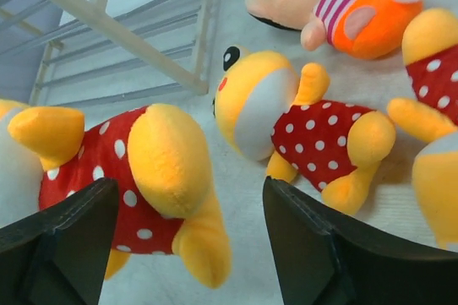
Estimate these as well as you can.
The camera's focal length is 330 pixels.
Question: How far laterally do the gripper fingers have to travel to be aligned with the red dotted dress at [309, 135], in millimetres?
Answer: 107 millimetres right

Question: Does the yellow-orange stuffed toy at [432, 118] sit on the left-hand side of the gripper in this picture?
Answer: no

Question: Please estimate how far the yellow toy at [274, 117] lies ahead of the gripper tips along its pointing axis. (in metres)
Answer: 0.136 metres

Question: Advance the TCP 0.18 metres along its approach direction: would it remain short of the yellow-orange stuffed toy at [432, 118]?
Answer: no

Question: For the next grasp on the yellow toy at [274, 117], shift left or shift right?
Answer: right

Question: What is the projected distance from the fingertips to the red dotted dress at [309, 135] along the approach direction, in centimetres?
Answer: 10.8 centimetres

